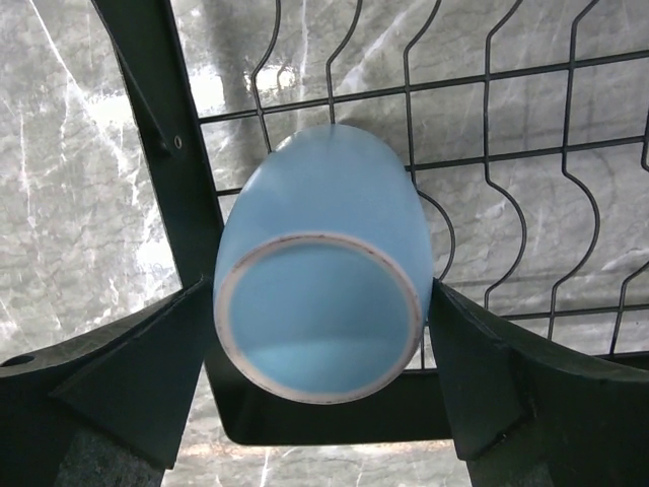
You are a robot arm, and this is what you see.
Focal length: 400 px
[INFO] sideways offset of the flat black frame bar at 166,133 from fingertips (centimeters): left 6.2
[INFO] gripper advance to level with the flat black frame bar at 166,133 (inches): 2.1
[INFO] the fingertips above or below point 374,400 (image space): above
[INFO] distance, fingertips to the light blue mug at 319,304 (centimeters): 3.4
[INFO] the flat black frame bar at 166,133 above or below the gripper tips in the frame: above
